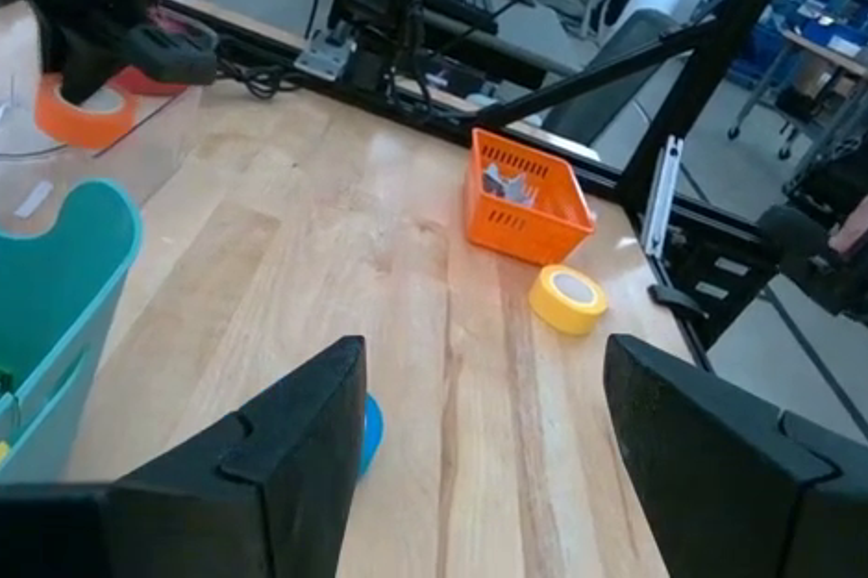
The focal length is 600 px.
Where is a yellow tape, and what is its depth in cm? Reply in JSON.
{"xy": [569, 302], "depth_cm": 47.3}
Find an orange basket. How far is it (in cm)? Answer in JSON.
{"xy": [537, 234], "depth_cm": 52.7}
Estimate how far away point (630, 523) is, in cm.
34.4
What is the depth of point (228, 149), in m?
0.520
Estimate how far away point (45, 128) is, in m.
0.414
